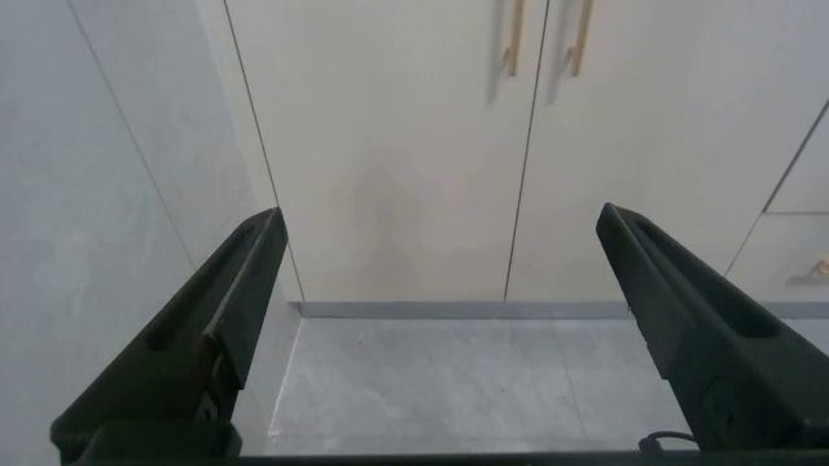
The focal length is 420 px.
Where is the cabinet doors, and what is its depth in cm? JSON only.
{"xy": [545, 143], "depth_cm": 60.7}
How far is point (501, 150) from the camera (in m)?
0.615
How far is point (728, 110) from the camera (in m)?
0.574
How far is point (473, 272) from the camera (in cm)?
76.5
